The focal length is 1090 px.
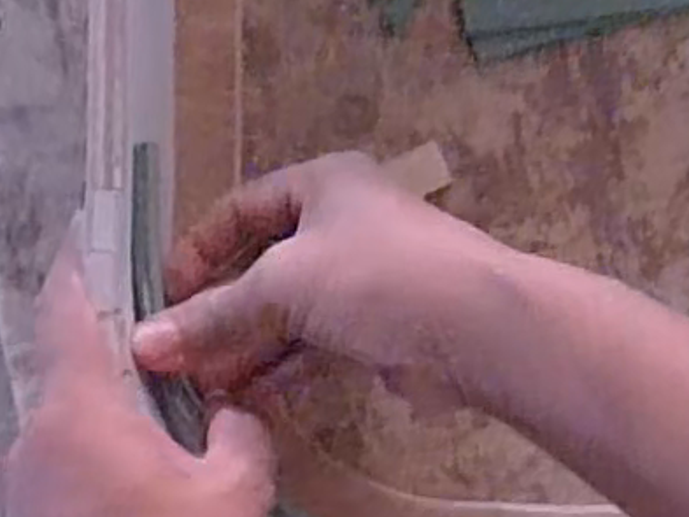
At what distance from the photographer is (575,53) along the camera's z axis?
0.481 meters

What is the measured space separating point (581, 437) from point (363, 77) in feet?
0.696

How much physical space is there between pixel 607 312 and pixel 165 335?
0.516 ft

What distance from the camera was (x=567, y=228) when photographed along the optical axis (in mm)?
482

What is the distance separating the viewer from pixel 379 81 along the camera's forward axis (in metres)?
0.486

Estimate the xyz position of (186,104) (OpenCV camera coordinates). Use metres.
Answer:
(-0.067, -0.067, 0.480)

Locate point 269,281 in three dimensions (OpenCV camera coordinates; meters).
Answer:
(-0.025, 0.008, 0.374)

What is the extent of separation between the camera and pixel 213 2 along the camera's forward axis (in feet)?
1.579

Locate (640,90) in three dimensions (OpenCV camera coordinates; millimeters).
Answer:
(133, -76, 478)

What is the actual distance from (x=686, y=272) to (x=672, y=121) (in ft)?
0.224

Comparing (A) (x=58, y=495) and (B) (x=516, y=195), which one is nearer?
(A) (x=58, y=495)

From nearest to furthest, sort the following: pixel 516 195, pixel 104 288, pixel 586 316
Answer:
pixel 586 316
pixel 104 288
pixel 516 195

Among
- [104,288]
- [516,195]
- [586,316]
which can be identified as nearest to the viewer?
[586,316]

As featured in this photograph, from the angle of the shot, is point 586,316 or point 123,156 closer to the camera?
point 586,316

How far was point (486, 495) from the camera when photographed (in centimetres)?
48.5

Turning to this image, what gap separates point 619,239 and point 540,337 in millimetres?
156

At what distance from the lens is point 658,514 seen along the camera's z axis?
1.110 feet

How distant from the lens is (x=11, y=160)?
1.625ft

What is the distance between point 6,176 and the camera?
49.6cm

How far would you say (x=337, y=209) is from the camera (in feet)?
1.262

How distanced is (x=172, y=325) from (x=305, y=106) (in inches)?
5.39

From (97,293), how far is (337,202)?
88 millimetres

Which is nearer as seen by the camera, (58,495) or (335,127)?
(58,495)
